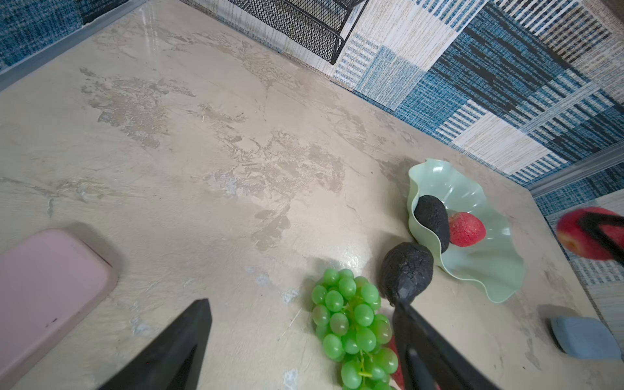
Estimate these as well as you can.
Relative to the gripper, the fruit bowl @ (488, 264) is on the right.
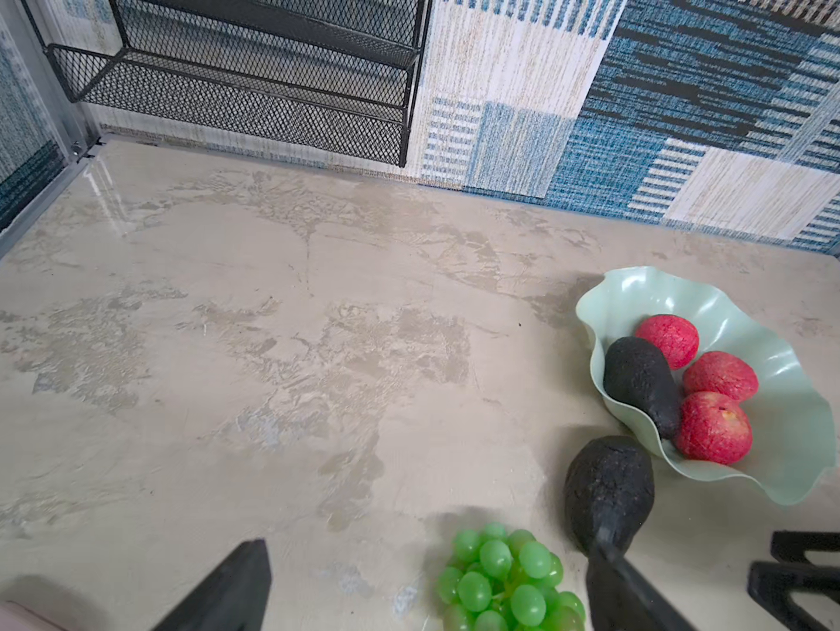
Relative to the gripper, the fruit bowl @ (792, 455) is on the right.
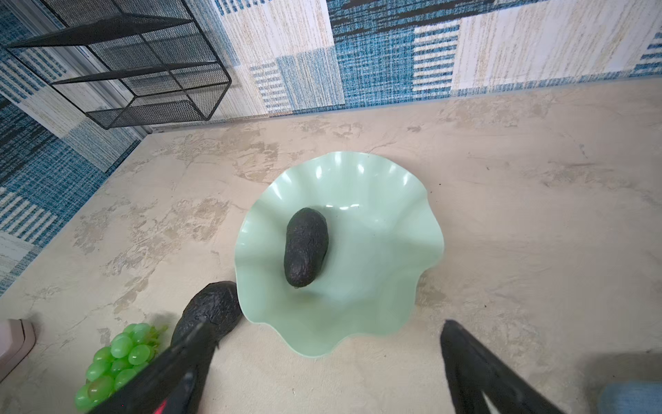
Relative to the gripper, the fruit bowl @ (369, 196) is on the right.
